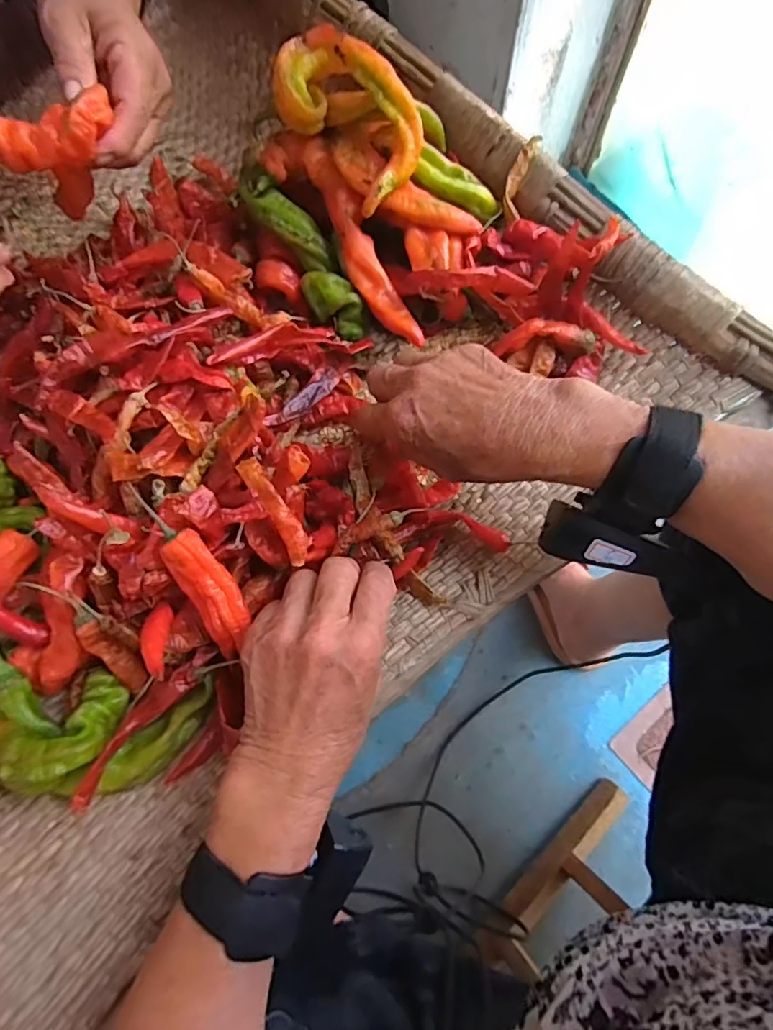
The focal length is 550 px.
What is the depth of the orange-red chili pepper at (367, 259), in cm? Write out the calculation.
Edge pixels: (312, 138), (415, 346)
True span ≈ 16.8 cm
Span in the image = √((415 − 312)² + (346 − 138)²) = 232 px
Depth = focal length × true span / span in the image = 550 × 16.8 / 232 = 39.8 cm
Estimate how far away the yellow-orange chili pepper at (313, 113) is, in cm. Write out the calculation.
Edge pixels: (291, 39), (411, 178)
True span ≈ 12.5 cm
Span in the image = √((411 − 291)² + (178 − 39)²) = 184 px
Depth = focal length × true span / span in the image = 550 × 12.5 / 184 = 37.4 cm
